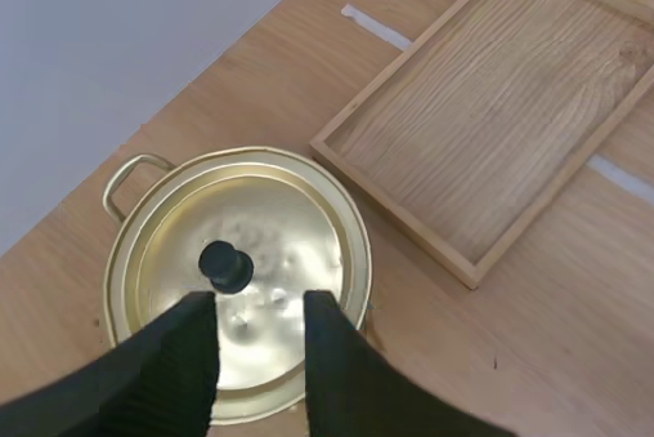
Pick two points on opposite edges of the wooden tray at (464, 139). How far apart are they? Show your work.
Actual size ≈ 15.9 cm
Opposite edges: (433, 23), (587, 159)
Size in the image = √((587 - 433)² + (159 - 23)²) = 205 px
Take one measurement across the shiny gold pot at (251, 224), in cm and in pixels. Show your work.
Actual size ≈ 16.7 cm
Opposite edges: (235, 149), (239, 422)
Size in the image = √((239 - 235)² + (422 - 149)²) = 273 px
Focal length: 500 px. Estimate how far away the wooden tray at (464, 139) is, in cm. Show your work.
Distance = focal length · actual size / size in the image = 500 · 15.9 / 205 = 38.8 cm
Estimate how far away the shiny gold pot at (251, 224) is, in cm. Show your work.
Distance = focal length · actual size / size in the image = 500 · 16.7 / 273 = 30.6 cm
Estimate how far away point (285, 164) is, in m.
0.33
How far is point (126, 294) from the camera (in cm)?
31.5
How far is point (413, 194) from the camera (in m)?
0.37
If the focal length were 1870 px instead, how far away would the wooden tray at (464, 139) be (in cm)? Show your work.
Distance = focal length · actual size / size in the image = 1870 · 15.9 / 205 = 145.0 cm
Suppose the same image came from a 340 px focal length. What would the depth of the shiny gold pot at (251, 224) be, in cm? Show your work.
Distance = focal length · actual size / size in the image = 340 · 16.7 / 273 = 20.8 cm
